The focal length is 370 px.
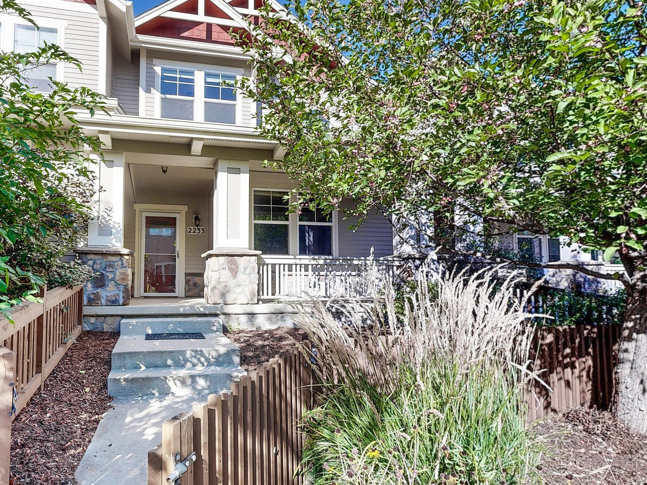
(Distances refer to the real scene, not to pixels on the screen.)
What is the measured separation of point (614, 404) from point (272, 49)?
16.5 feet

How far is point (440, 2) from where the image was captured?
169 inches

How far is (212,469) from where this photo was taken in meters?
1.33

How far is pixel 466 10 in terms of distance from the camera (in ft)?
12.3

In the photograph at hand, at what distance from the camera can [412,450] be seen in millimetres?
2085

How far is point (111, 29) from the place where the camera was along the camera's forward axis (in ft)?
22.5

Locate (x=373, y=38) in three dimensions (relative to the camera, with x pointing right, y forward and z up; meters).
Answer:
(0.40, 3.92, 1.97)

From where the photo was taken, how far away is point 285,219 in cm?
884

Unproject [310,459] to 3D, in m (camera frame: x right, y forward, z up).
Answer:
(-0.12, 2.36, -1.38)

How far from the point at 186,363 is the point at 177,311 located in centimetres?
206

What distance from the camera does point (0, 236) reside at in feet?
6.80

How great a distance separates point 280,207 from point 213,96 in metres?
2.86

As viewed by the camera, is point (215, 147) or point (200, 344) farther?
point (215, 147)

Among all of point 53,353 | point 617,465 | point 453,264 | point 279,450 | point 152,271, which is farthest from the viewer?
point 152,271

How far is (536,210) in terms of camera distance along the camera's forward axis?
3473 millimetres

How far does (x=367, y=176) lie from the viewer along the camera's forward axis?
3.97 metres

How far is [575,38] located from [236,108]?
6.46 metres

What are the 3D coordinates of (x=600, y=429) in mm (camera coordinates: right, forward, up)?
(2105, 3515, -1513)

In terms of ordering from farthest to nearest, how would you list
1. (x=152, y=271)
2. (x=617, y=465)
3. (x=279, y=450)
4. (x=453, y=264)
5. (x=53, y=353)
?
(x=152, y=271) > (x=453, y=264) > (x=53, y=353) > (x=617, y=465) > (x=279, y=450)

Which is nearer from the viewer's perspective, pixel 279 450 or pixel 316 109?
pixel 279 450

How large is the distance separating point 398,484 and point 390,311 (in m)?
0.94

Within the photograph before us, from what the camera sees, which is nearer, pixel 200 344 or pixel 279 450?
pixel 279 450

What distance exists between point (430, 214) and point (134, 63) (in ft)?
21.9
